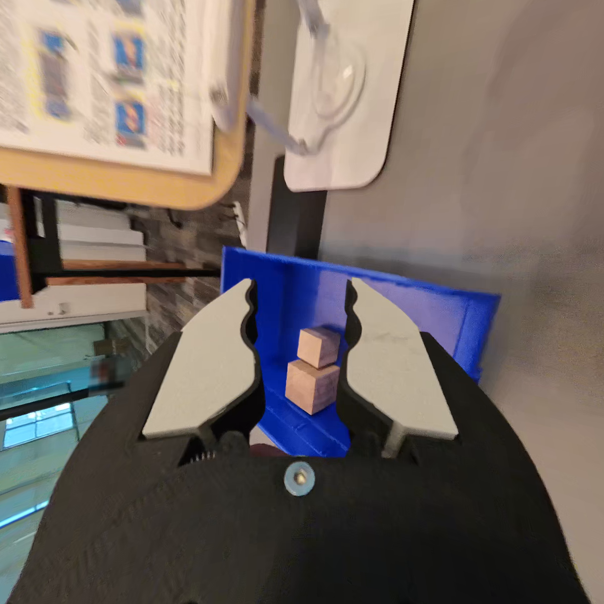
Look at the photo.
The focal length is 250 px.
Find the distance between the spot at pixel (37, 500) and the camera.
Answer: 4335 millimetres.
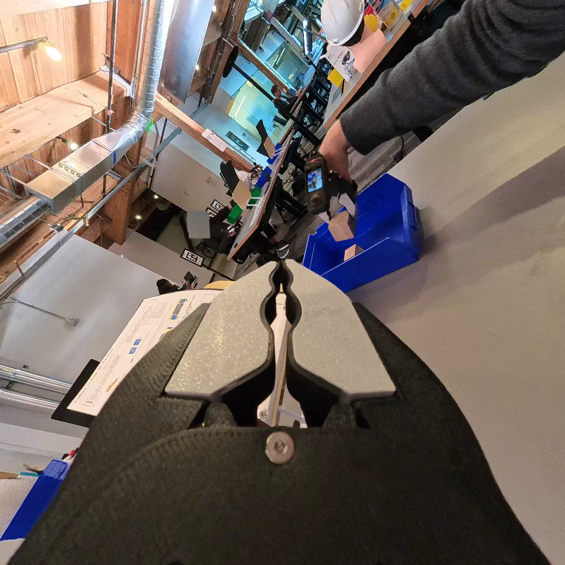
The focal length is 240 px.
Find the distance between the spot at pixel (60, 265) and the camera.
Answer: 3848 millimetres.
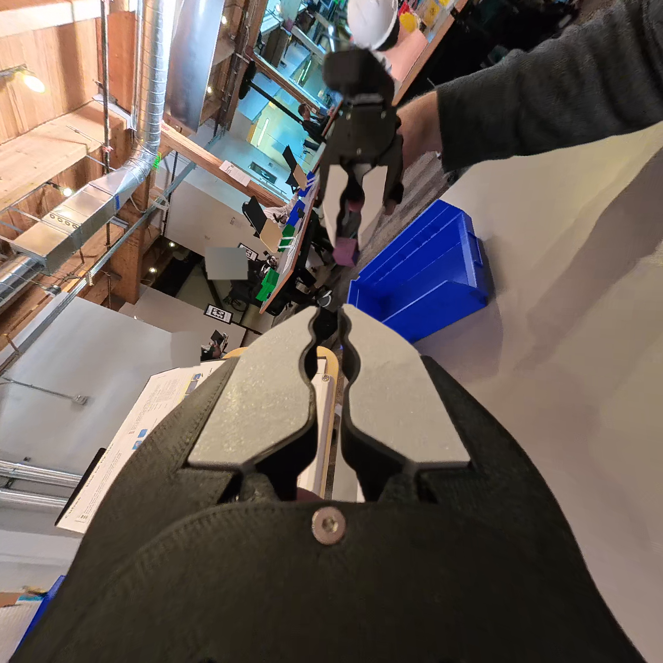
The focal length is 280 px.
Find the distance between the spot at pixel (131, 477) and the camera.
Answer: 60 millimetres.
